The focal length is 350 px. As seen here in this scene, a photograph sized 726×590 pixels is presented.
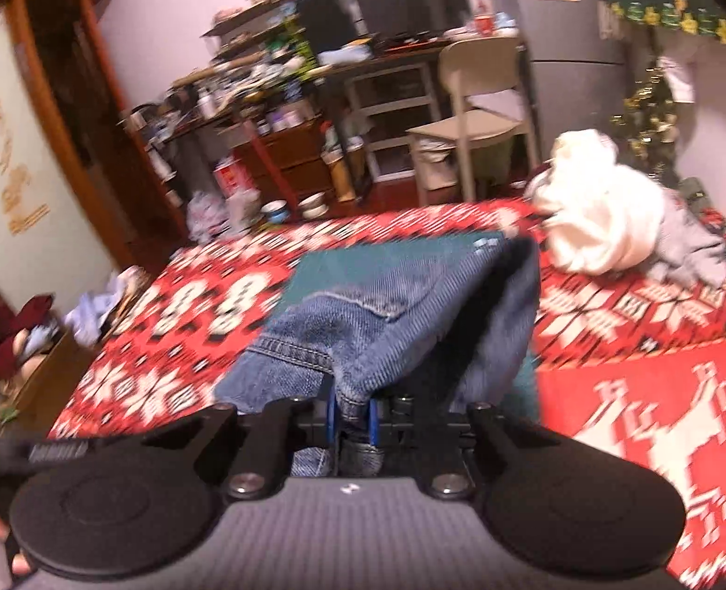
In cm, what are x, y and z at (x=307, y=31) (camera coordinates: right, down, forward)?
(-24.8, -124.6, 127.7)

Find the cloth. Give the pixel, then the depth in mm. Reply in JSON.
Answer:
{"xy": [618, 410], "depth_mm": 209}

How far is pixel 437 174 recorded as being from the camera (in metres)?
1.672

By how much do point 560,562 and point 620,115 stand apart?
172.1 cm

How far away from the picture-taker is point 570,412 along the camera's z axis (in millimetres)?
226

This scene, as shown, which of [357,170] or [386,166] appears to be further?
[386,166]

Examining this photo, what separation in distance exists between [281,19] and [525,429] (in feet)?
7.047

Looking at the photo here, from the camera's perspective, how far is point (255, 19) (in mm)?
1501

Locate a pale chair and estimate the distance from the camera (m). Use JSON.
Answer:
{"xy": [479, 113], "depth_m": 1.190}

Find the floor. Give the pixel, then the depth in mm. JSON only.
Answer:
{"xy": [293, 207], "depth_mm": 1854}

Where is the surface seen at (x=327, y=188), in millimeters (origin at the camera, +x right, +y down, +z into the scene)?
(-191, -586, 1835)

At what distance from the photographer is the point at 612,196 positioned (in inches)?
10.82

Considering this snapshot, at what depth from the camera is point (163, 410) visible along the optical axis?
0.342 m

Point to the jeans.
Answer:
(376, 317)

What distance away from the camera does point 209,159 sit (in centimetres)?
219.0

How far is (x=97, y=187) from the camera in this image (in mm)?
2293

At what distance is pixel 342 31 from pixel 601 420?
1731 millimetres

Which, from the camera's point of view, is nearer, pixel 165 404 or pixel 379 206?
pixel 165 404

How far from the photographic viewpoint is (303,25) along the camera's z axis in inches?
49.50

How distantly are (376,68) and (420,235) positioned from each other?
4.111ft

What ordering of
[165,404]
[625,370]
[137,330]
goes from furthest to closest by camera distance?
[137,330] > [165,404] > [625,370]
